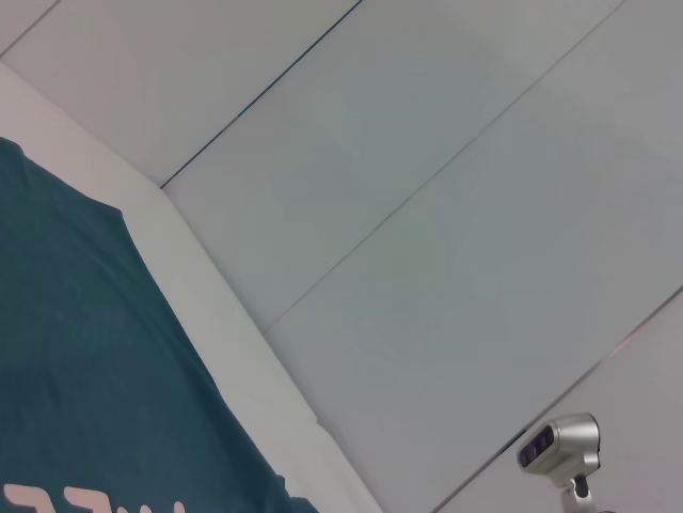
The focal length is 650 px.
Which is the closer of the two, the surface at x=329, y=409 or the surface at x=427, y=74? Use a full sentence.
Measured from the camera, the closer of the surface at x=329, y=409 and the surface at x=427, y=74 is the surface at x=329, y=409.
Which is the closer of the two, the surface at x=414, y=46 or the surface at x=238, y=401? Use a full sentence.
Measured from the camera, the closer of the surface at x=414, y=46 and the surface at x=238, y=401 is the surface at x=238, y=401.
Which is the closer of the two, the surface at x=522, y=389 or the surface at x=368, y=105? Use a full sentence.
Measured from the camera, the closer of the surface at x=522, y=389 and the surface at x=368, y=105 is the surface at x=522, y=389.
depth from camera for the surface at x=498, y=158
Use a full sentence.
The scene depth at the surface at x=498, y=158 is 1023 mm.
